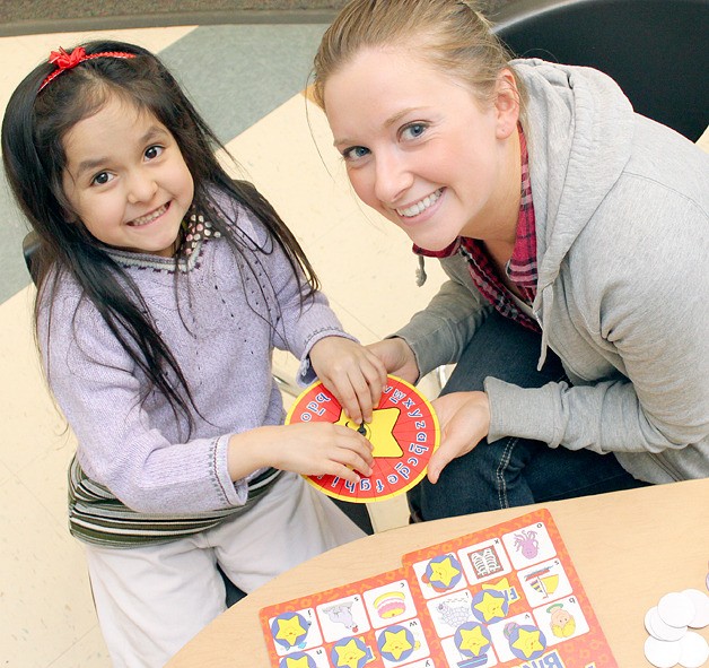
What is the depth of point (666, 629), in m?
0.905
